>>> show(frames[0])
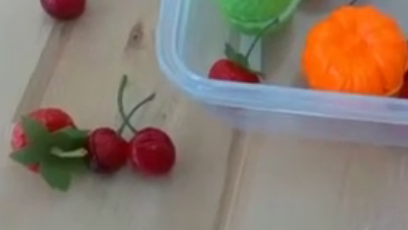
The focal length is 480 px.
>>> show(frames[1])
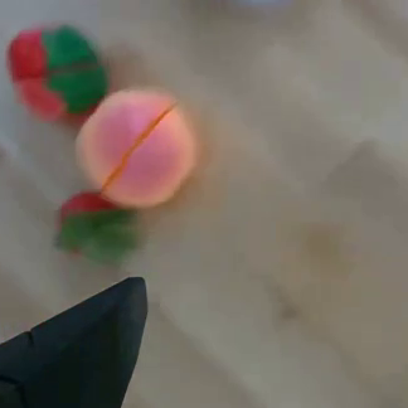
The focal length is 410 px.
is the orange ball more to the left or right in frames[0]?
right
